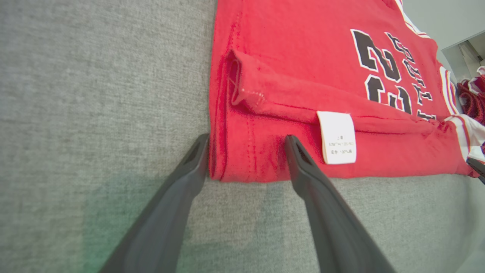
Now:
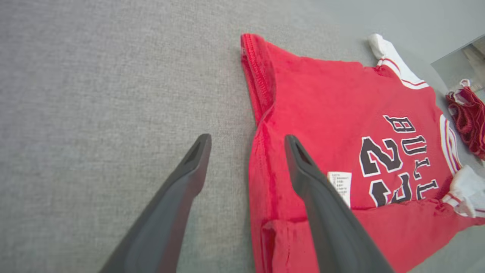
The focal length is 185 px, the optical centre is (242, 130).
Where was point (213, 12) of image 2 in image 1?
out of view
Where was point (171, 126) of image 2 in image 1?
[126, 73]
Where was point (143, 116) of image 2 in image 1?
[78, 53]
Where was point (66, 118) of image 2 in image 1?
out of view
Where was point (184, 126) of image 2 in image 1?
[149, 77]
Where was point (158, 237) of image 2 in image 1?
on the gripper
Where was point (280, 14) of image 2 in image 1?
out of view
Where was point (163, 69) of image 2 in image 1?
out of view
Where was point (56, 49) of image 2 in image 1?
out of view
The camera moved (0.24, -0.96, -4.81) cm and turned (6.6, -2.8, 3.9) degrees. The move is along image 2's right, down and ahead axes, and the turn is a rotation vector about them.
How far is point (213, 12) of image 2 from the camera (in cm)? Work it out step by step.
In image 1: out of view, so can't triangulate
Depth: about 19.5 cm
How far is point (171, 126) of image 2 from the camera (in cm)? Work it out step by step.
In image 1: (126, 73)
Lens distortion: small
Corrected for the turn = (126, 73) rotated by (-6.6, 2.8, -3.9) degrees = (138, 104)
Shift in x = 138 - 171 = -33 px
Pixels from centre = 138 - 242 = -104 px
Depth = (focal length * move right - pixels from centre * move ahead) / shift = (185 * 0.24 - (-104) * (-4.81)) / (-33) = (44.4 - 500.24) / (-33) = -455.84 / (-33) = 13.8 cm
